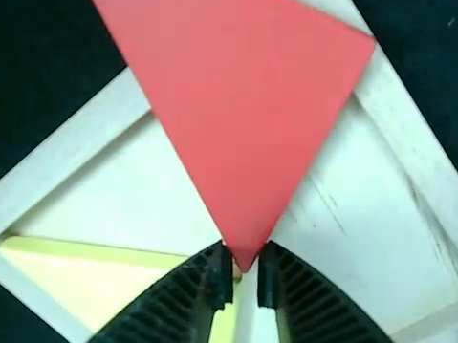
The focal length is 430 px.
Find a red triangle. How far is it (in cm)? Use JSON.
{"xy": [237, 99], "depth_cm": 10.4}
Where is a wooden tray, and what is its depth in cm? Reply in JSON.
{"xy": [438, 215], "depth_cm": 11.9}
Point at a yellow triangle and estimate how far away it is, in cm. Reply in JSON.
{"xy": [95, 283], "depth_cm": 13.2}
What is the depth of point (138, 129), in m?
0.114
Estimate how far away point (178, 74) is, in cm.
10.1
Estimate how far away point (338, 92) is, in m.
0.102
